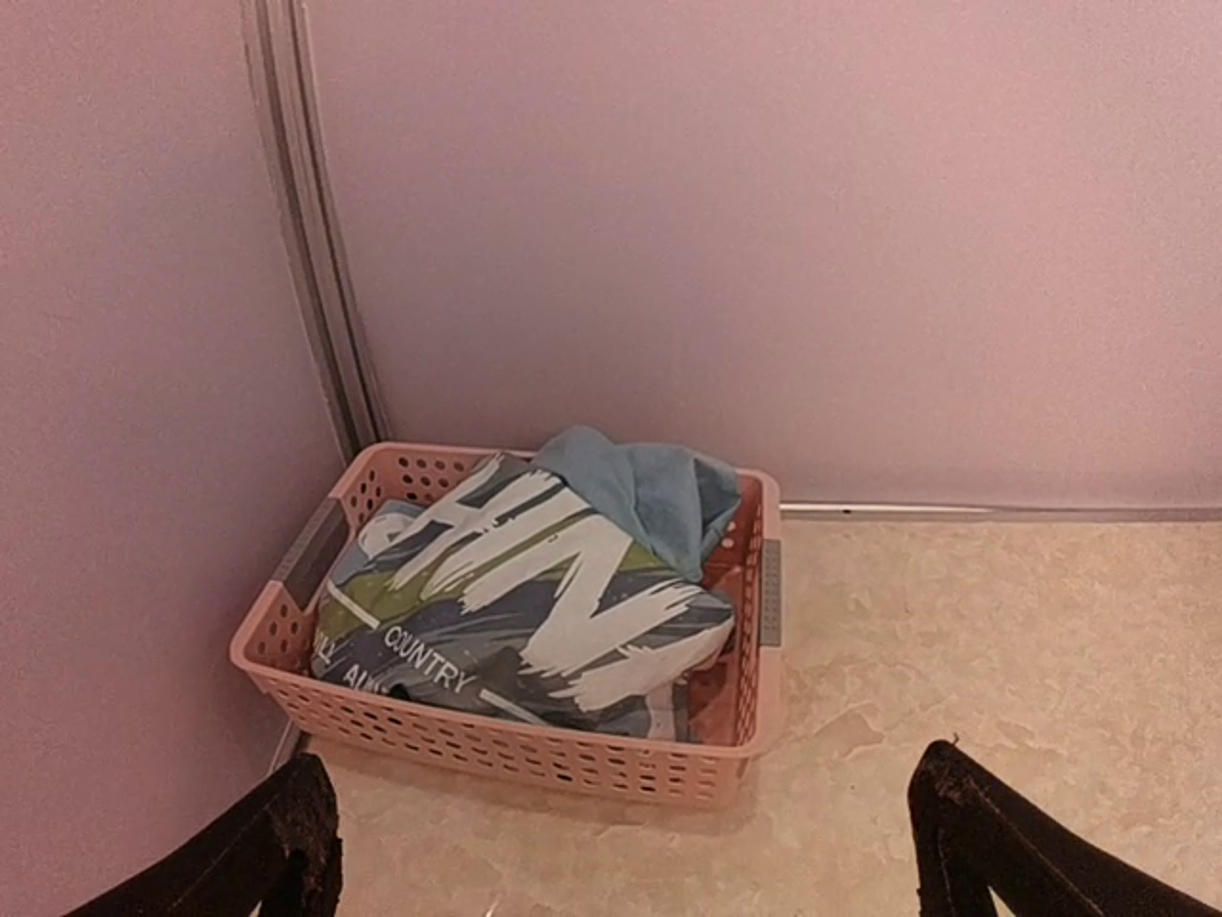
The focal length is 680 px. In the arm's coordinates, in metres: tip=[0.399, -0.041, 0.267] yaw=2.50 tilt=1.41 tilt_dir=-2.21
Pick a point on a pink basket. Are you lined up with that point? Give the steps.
Pink basket: pixel (501, 751)
Spot straight below the gripper: below the picture
Offset right in the picture ≈ -0.065 m
Offset up in the picture ≈ 0.129 m
Picture right, in the arm's axes = (cos(yaw), sin(yaw)) = (cos(2.50), sin(2.50)) = (-0.801, 0.598)
Picture up, in the arm's axes = (-sin(yaw), cos(yaw)) = (-0.598, -0.801)
Move = offset right × picture right + offset up × picture up = -0.065 × (-0.801, 0.598) + 0.129 × (-0.598, -0.801) = (-0.025, -0.142) m
New position = tip + move = (0.399, -0.041) + (-0.025, -0.142) = (0.374, -0.183) m
Length of the move = √((-0.025)² + (-0.142)²) = 0.144 m
Lined up (within 0.02 m)? 0.144 ≥ 0.02, so no
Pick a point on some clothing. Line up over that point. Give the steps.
Clothing: pixel (526, 612)
Spot straight below the gripper: below the picture
Offset right in the picture ≈ -0.048 m
Offset up in the picture ≈ 0.176 m
Picture right, in the arm's axes = (cos(yaw), sin(yaw)) = (cos(2.50), sin(2.50)) = (-0.801, 0.598)
Picture up, in the arm's axes = (-sin(yaw), cos(yaw)) = (-0.598, -0.801)
Move = offset right × picture right + offset up × picture up = -0.048 × (-0.801, 0.598) + 0.176 × (-0.598, -0.801) = (-0.067, -0.170) m
New position = tip + move = (0.399, -0.041) + (-0.067, -0.170) = (0.332, -0.211) m
Length of the move = √((-0.067)² + (-0.170)²) = 0.183 m
Already lined up (within 0.02 m)? 0.183 ≥ 0.02, so no
